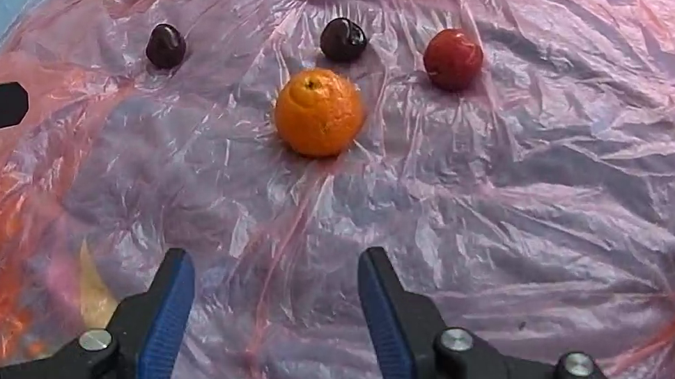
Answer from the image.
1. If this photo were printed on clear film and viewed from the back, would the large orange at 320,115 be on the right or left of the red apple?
right
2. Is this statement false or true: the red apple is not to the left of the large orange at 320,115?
true
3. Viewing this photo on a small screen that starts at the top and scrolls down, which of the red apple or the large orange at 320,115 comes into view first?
the red apple
